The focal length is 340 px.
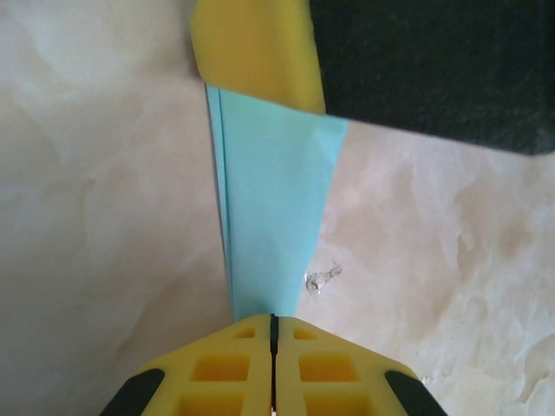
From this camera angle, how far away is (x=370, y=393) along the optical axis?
5.7cm

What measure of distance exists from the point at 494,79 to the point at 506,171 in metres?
0.137

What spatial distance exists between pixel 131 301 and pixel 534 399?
223 millimetres

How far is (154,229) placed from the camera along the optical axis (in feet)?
0.262

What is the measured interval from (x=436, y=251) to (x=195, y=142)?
0.103 metres

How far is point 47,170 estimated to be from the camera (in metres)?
0.069

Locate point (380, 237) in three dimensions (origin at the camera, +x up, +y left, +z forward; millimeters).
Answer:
(-9, -37, 118)

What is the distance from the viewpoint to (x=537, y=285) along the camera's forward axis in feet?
0.589

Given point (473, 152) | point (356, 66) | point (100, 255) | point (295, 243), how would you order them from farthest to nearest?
1. point (473, 152)
2. point (295, 243)
3. point (100, 255)
4. point (356, 66)

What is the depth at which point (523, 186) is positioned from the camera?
166mm

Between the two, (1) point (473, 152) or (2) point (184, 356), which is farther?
(1) point (473, 152)

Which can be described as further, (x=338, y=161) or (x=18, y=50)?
(x=338, y=161)

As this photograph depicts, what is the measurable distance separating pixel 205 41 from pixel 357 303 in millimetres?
90

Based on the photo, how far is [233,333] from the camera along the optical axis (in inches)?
3.14

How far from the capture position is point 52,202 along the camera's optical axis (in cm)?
6.9

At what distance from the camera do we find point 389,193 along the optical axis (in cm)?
11.9

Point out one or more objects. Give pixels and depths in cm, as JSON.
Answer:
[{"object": "turquoise paper", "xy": [272, 208], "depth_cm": 9.6}]

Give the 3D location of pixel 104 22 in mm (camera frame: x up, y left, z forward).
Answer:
(40, 36, 72)
